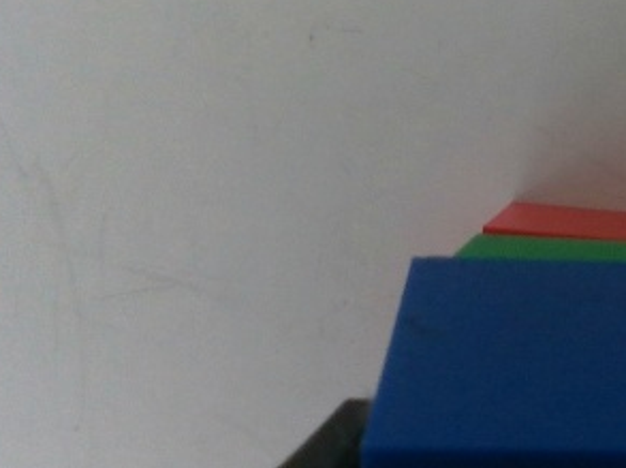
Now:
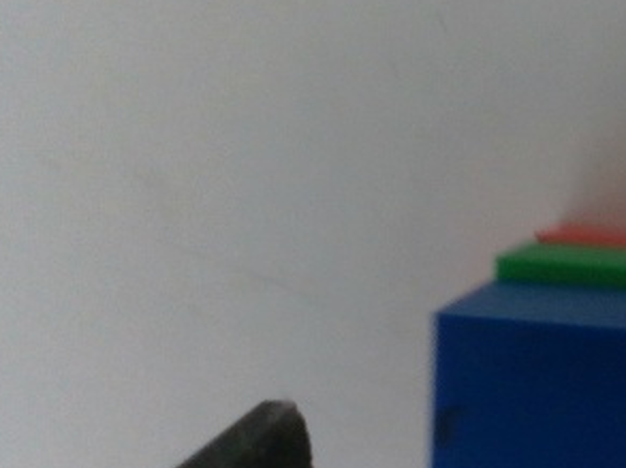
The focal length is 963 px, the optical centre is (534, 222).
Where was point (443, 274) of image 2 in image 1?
[378, 264]
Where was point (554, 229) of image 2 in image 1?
[510, 213]
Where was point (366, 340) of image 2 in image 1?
[292, 345]
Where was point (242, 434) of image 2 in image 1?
on the gripper
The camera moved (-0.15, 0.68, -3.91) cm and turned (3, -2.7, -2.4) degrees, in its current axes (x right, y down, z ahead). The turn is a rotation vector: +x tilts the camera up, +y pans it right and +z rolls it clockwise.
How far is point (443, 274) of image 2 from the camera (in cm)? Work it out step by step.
In image 1: (378, 264)
Lens distortion: small
With the camera's turn undone = (378, 264) rotated by (-3, 2.7, 2.4) degrees = (421, 309)
Shift in y = 309 − 274 = 35 px
Pixels from centre = 309 − 222 = 87 px
Depth = (focal length × move down − pixels from centre × move ahead) ÷ shift = (963 × 0.68 − 87 × (-3.91)) ÷ 35 = (654.84 − (-340.17)) ÷ 35 = 995.01 ÷ 35 = 28.4 cm
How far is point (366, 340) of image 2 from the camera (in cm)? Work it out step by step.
In image 1: (292, 345)
Lens distortion: small
With the camera's turn undone = (292, 345) rotated by (-3, 2.7, 2.4) degrees = (332, 386)
Shift in y = 386 − 340 = 46 px
Pixels from centre = 386 − 222 = 164 px
Depth = (focal length × move down − pixels from centre × move ahead) ÷ shift = (963 × 0.68 − 164 × (-3.91)) ÷ 46 = (654.84 − (-641.24)) ÷ 46 = 1296.08 ÷ 46 = 28.2 cm
